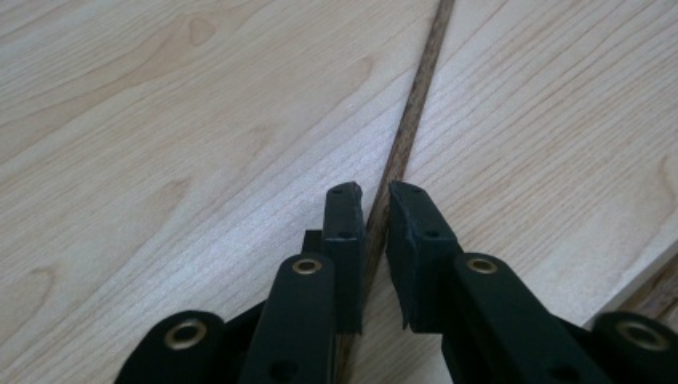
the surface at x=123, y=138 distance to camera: 13 cm
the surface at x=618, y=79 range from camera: 13 cm
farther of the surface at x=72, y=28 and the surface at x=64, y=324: The surface at x=72, y=28
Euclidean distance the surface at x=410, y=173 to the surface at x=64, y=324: 12 cm
